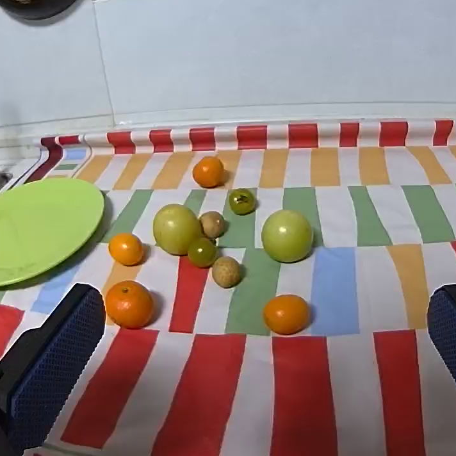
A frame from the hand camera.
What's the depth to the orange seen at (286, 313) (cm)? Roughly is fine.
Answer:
29
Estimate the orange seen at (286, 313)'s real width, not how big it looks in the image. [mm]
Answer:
37
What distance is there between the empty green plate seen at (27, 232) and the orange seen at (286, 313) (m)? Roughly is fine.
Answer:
0.34
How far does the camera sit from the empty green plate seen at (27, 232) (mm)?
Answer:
421
